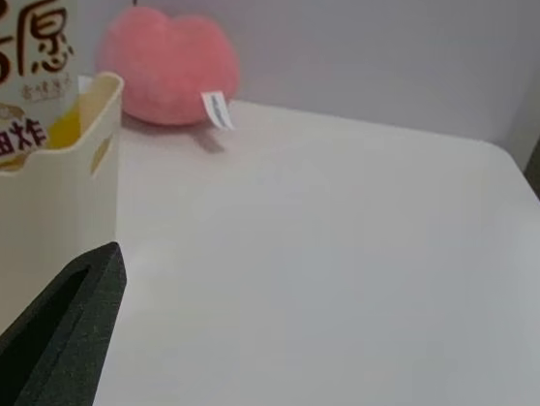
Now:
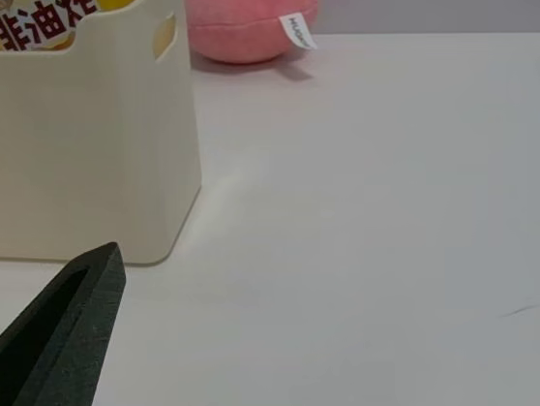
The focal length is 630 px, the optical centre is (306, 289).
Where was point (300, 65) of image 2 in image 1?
[217, 136]
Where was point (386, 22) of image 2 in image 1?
[299, 101]
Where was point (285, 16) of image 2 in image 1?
[206, 94]
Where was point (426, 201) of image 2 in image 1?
[313, 302]
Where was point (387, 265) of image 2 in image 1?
[273, 367]
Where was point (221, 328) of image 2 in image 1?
out of view
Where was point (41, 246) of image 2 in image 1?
out of view
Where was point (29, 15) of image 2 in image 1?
out of view
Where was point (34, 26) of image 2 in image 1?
out of view
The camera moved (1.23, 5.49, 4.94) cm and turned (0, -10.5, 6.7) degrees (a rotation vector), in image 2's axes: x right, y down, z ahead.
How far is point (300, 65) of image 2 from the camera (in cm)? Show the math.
Same point in image 1: (217, 136)
Lens distortion: small
With the camera's turn undone = (217, 136) rotated by (0, 10.5, -6.7) degrees = (316, 142)
Parallax in y = 142 − 65 = 77 px
Pixels from centre = 142 − 289 = -147 px
Depth = (focal length × move down − pixels from centre × move ahead) / parallax = (630 × 5.49 − (-147) × 4.94) / 77 = (3458.7 − (-726.18)) / 77 = 4184.88 / 77 = 54.3 cm
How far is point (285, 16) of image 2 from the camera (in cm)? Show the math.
Same point in image 1: (206, 94)
Lens distortion: small
With the camera's turn undone = (206, 94) rotated by (0, 10.5, -6.7) degrees = (300, 103)
Parallax in y = 103 − 16 = 87 px
Pixels from centre = 103 − 289 = -186 px
Depth = (focal length × move down − pixels from centre × move ahead) / parallax = (630 × 5.49 − (-186) × 4.94) / 87 = (3458.7 − (-918.84)) / 87 = 4377.54 / 87 = 50.3 cm
